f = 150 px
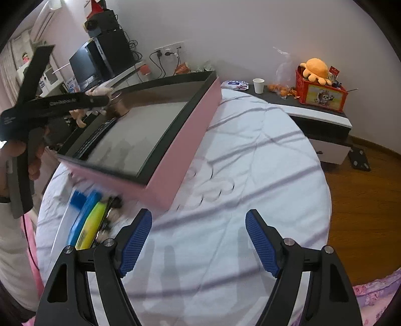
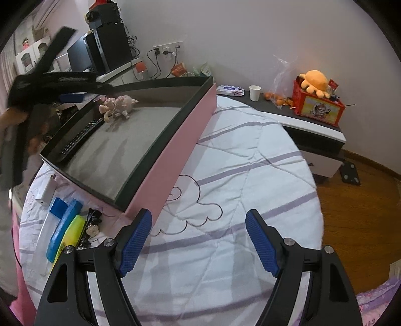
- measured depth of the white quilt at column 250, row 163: 17.0 cm
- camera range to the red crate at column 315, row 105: 62.9 cm
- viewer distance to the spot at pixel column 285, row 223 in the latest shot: 12.2 cm
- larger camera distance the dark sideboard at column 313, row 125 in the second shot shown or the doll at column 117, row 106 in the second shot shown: The dark sideboard
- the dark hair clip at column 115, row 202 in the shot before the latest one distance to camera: 16.9 cm
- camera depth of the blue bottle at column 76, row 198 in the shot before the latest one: 18.3 cm
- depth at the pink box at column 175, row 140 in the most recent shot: 15.2 cm
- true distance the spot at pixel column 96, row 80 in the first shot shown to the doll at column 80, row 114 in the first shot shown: 143.0 cm
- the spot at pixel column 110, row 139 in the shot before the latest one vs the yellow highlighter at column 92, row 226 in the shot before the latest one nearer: The yellow highlighter at column 92, row 226 in the shot before the latest one
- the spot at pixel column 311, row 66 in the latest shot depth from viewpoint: 59.9 cm
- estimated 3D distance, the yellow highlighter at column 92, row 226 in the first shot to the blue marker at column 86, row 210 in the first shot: 3.3 cm
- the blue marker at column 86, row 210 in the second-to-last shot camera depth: 17.1 cm
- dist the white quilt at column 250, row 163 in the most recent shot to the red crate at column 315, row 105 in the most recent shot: 84.7 cm
